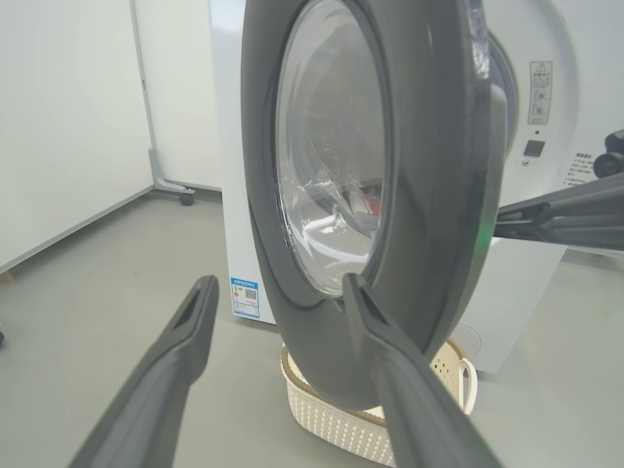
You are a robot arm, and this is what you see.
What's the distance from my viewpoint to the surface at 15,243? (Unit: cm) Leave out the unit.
78.0

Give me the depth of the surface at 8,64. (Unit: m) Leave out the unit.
0.686

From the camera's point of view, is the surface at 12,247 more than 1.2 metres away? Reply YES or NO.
NO

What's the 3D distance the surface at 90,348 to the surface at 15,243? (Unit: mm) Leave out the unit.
444

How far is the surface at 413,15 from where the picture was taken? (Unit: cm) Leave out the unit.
12.7

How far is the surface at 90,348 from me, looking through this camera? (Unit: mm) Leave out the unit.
617

